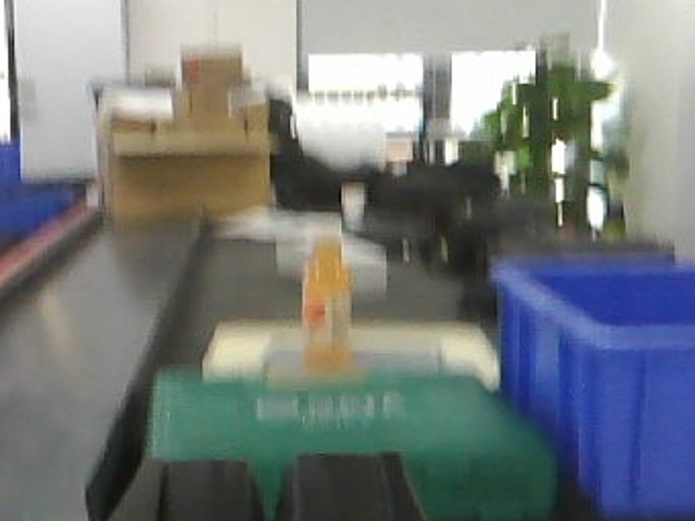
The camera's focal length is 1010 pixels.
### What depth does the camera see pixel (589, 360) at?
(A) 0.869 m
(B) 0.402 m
A

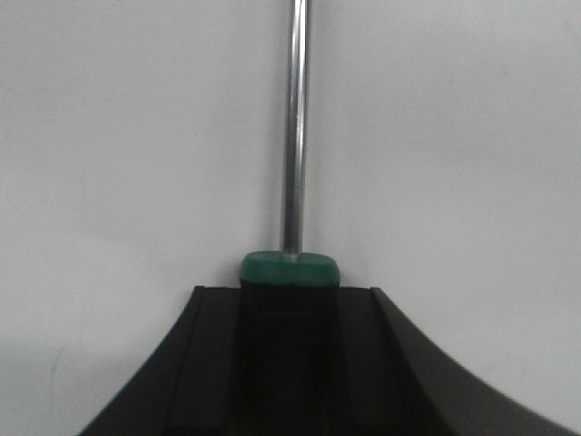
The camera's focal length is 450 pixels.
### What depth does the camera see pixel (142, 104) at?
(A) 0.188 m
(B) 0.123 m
B

